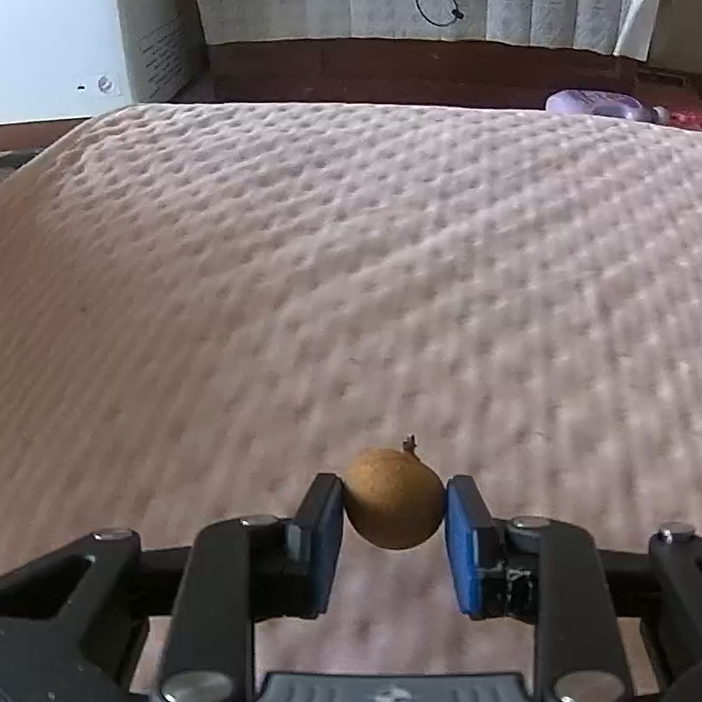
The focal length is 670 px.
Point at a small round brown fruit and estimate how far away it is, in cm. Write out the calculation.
Location: (394, 499)
Opposite edges: (380, 448), (408, 548)
Apparent span = √((408 - 380)² + (548 - 448)²) = 104 px
Real span ≈ 2.4 cm
Distance from the camera = focal length · real span / apparent span = 670 · 2.4 / 104 = 15.5 cm
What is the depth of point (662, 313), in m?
0.271
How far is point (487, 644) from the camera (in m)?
0.161
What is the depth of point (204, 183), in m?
0.355
